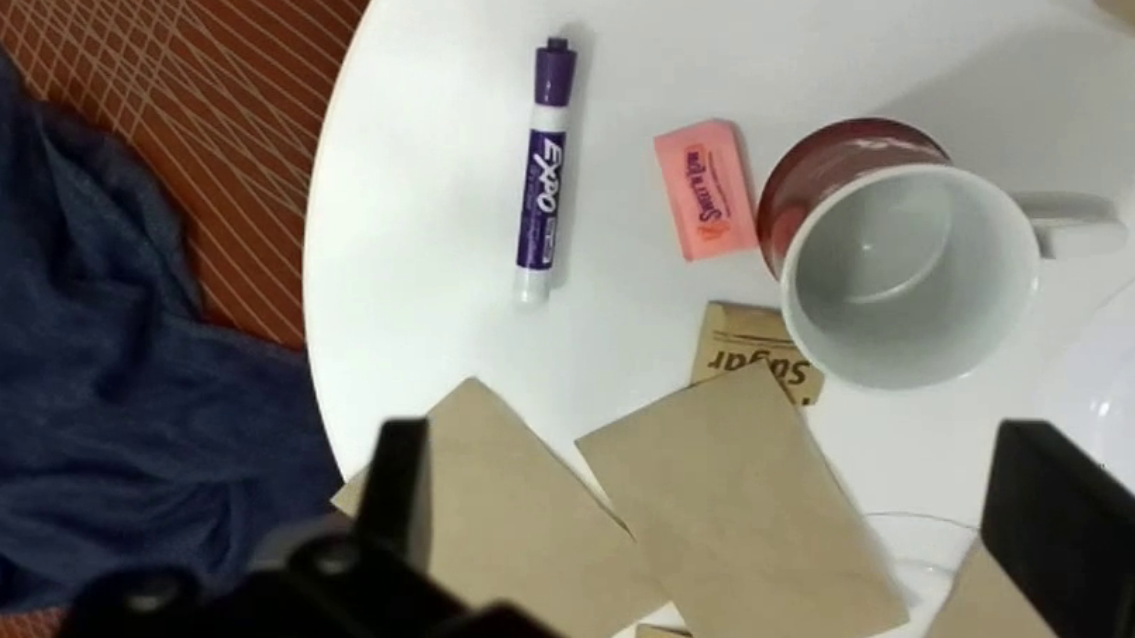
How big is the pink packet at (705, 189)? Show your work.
True size ≈ 6.1 cm
Edges: (693, 126), (719, 256)
Apparent size = √((719 - 693)² + (256 - 126)²) = 133 px
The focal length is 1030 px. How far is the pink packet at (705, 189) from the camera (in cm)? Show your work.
Depth = focal length · true size / apparent size = 1030 · 6.1 / 133 = 47.2 cm
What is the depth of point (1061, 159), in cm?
44.9
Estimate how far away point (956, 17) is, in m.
0.431
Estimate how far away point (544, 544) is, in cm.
55.2
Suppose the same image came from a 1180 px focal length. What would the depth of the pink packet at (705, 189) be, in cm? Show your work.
Depth = focal length · true size / apparent size = 1180 · 6.1 / 133 = 54.1 cm
